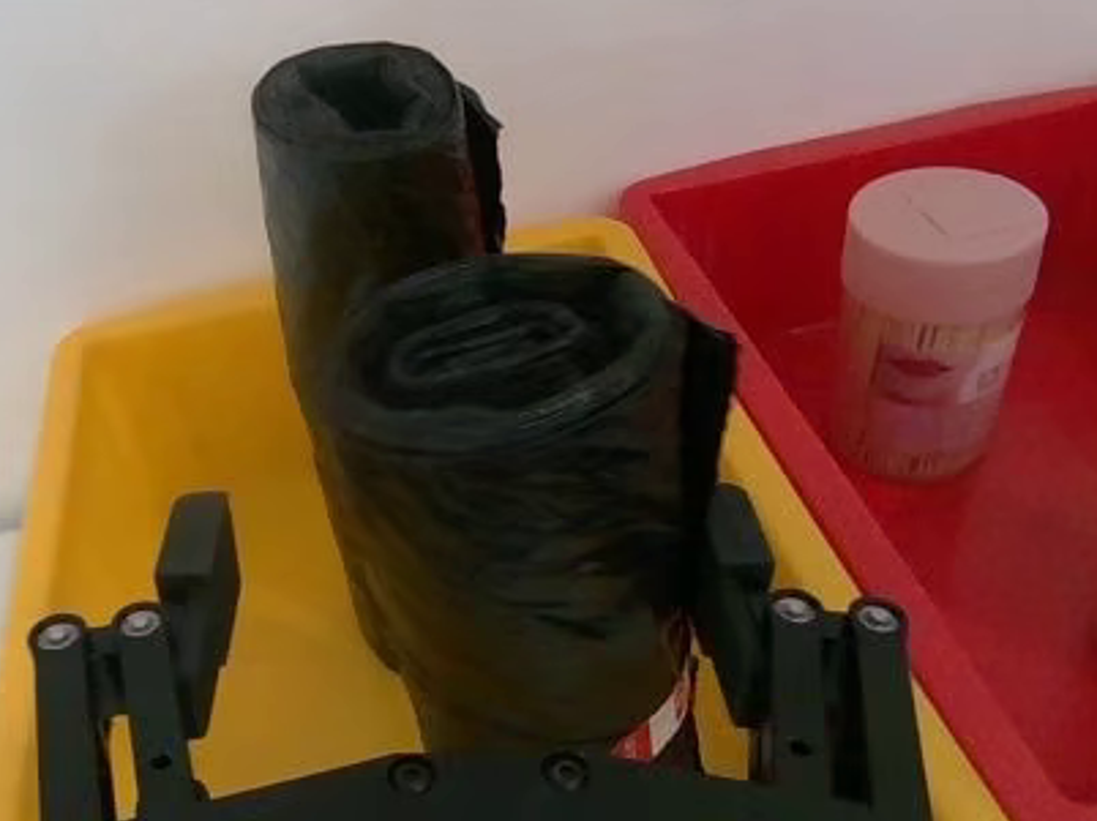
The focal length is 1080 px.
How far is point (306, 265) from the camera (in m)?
0.22
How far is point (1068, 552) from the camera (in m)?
0.31
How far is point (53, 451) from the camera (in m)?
0.30
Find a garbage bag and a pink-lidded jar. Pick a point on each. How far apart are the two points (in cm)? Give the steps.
Garbage bag: pixel (579, 405), depth ≈ 13.1 cm
Pink-lidded jar: pixel (942, 241), depth ≈ 29.2 cm
Gap across the image ≈ 13.1 cm
Depth gap = 29.2 - 13.1 = 16.1 cm
Straight-line distance = √(gap across the image² + depth gap²) = √(13.1² + 16.1²) = 20.8 cm
